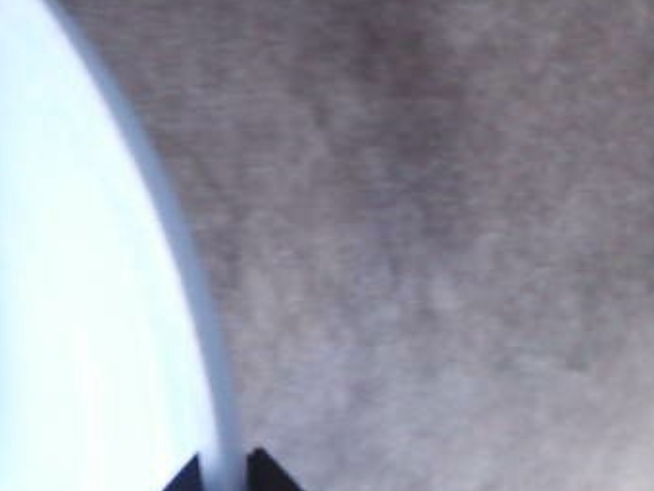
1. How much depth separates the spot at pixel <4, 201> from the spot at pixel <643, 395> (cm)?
2.4 centimetres
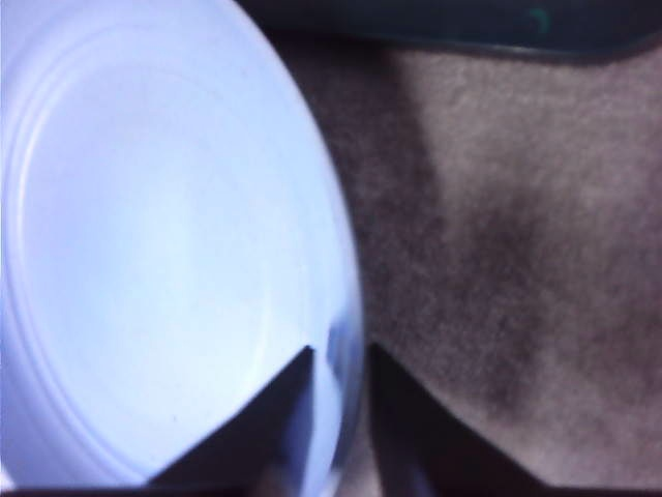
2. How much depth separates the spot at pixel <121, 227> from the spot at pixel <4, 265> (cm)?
3.4 centimetres
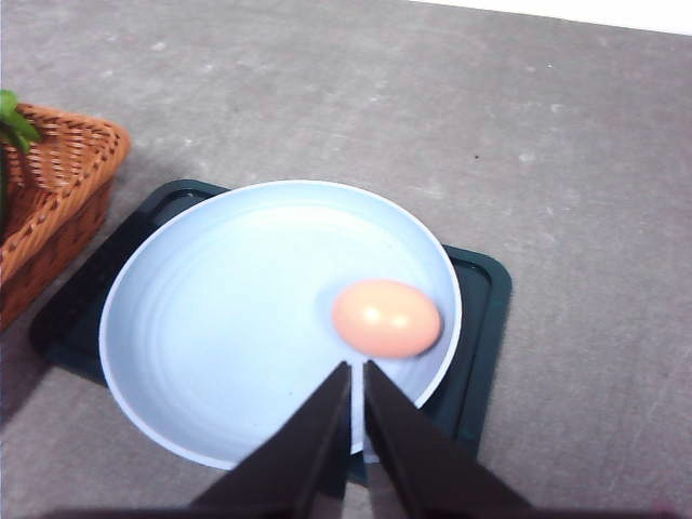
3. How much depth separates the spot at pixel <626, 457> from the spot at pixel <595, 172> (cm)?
14.3 centimetres
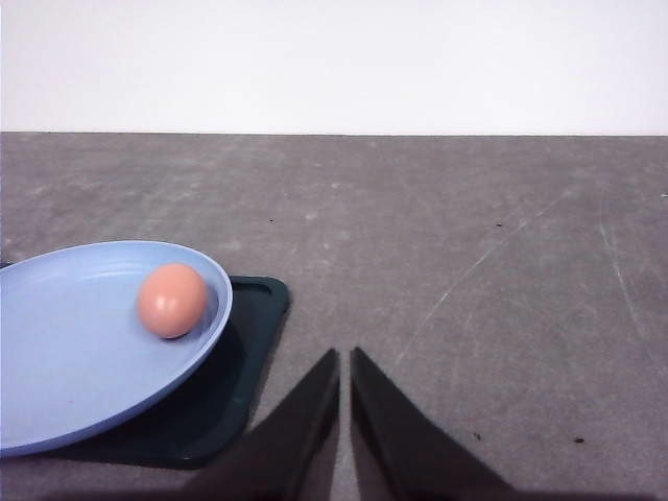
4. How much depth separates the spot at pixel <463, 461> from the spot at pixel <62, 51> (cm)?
60.7 centimetres
